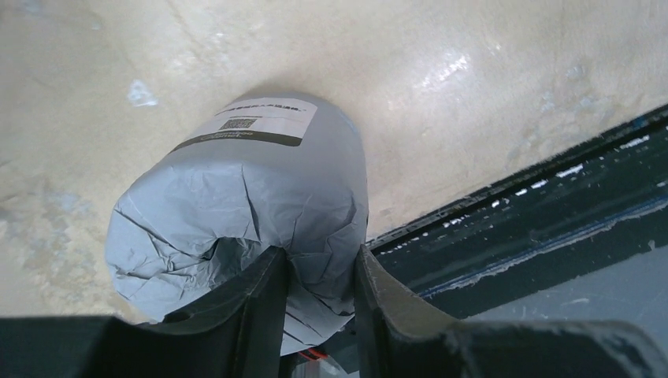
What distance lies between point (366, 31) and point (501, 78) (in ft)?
0.30

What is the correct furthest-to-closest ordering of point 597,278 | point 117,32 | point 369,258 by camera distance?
1. point 597,278
2. point 117,32
3. point 369,258

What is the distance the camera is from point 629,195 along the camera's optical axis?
0.853 feet

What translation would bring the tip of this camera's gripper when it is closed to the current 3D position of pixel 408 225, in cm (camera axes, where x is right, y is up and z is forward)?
(6.4, -0.4, 12.5)

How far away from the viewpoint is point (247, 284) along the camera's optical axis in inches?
3.65

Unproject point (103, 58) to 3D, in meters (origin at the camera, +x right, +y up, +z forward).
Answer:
(-0.142, 0.080, 0.203)

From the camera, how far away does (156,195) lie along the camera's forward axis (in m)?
0.13

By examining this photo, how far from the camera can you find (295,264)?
0.426 ft

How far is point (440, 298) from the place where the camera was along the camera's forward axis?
30.3 cm

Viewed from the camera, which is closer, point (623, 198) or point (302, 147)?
point (302, 147)

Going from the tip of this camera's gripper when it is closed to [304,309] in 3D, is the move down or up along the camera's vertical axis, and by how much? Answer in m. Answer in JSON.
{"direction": "down", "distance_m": 0.024}

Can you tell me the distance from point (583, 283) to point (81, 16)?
423 millimetres

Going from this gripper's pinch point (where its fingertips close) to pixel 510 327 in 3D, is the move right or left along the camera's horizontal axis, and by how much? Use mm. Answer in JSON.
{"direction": "right", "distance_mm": 24}

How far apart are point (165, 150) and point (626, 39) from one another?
30.8 cm

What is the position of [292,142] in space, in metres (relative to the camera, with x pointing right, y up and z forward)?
(-0.019, 0.020, 0.141)

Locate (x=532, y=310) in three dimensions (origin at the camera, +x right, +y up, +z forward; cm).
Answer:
(18.3, -11.3, 31.7)

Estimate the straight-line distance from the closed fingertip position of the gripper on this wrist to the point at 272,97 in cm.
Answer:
9.6

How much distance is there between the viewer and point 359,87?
21.8 centimetres

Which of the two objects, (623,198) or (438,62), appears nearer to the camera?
(438,62)

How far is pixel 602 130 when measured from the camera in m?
0.24

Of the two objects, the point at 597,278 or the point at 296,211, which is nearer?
the point at 296,211

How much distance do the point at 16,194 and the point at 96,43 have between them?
0.449 feet

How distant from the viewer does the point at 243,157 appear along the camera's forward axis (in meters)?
0.12

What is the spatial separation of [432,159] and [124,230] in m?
0.19

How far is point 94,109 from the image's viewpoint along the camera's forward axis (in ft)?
0.71

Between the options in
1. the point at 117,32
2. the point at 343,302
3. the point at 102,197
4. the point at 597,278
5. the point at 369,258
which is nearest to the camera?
the point at 369,258

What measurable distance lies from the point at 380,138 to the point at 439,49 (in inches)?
2.63
